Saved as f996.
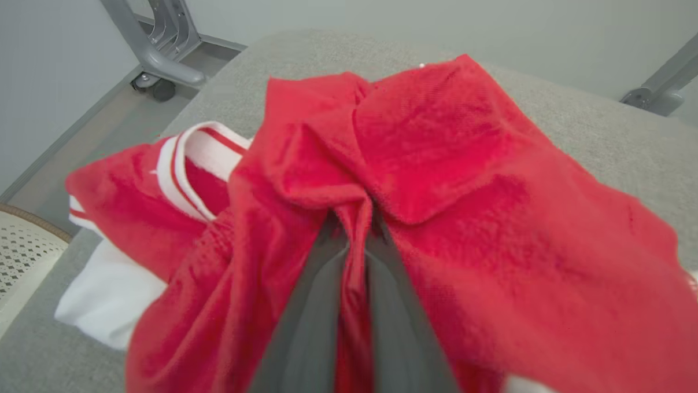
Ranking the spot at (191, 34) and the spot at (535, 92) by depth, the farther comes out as the spot at (191, 34).
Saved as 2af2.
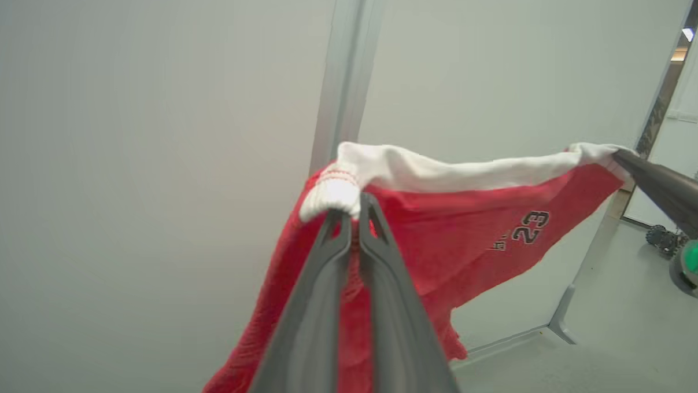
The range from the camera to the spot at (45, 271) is 27.1 centimeters.
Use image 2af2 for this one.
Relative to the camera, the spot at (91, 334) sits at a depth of 32.4 centimeters.
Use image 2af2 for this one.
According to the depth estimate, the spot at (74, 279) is 29.0 centimeters from the camera.
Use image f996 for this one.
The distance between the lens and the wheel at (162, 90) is 64.2 centimeters.
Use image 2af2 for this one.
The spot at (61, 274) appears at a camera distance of 28.0 centimeters.
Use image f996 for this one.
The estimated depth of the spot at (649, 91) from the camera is 43.7 centimeters.
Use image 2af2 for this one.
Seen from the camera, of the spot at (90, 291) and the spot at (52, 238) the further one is the spot at (90, 291).
